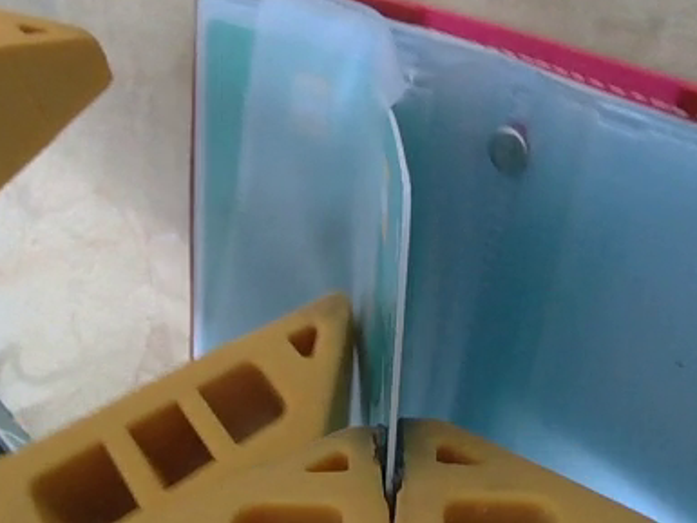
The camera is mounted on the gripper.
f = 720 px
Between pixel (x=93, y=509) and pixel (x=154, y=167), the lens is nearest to pixel (x=93, y=509).
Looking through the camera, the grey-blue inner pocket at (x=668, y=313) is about 8.8 centimetres away.
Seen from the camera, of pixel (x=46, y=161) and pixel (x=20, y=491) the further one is pixel (x=46, y=161).
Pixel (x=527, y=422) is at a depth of 11.1 centimetres.
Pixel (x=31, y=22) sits 16.8 centimetres from the camera.
